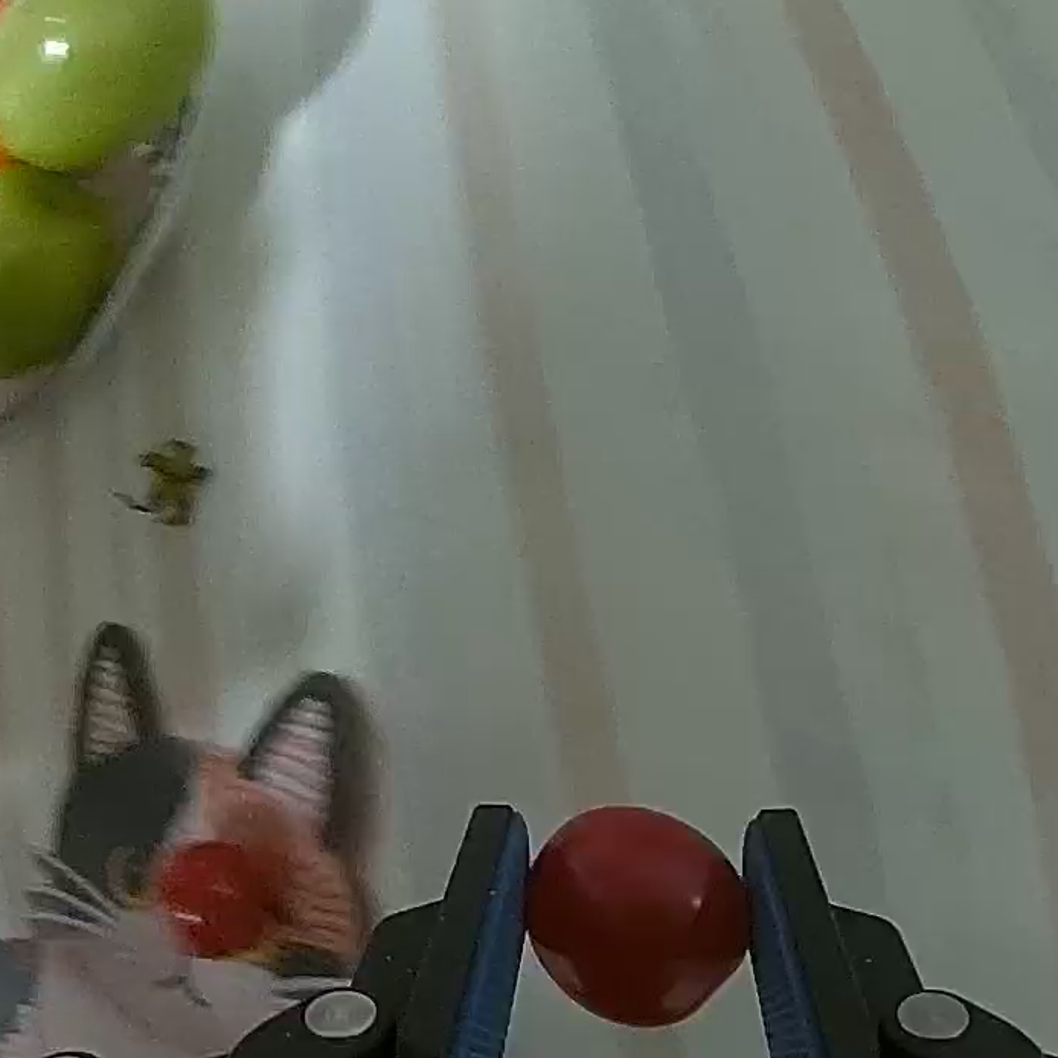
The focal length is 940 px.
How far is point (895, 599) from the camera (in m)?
0.167
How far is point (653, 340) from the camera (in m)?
0.184
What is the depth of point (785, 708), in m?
0.170
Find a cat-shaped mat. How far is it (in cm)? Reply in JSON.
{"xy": [134, 872], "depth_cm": 20.4}
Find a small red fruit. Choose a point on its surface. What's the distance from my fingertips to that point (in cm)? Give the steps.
Where the fingertips would meet: pixel (636, 855), depth ≈ 12.9 cm
Small red fruit: pixel (639, 915), depth ≈ 11.1 cm
Forward = object depth − fingertip depth = 11.1 − 12.9 = -1.8 cm
Right of the fingertips ≈ 0.0 cm
Down from the fingertips ≈ 0.3 cm
Total distance = √(forward² + right² + down²) = √((-1.8)² + 0.0² + 0.3²) = 1.8 cm
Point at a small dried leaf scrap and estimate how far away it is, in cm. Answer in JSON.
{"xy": [165, 480], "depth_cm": 21.1}
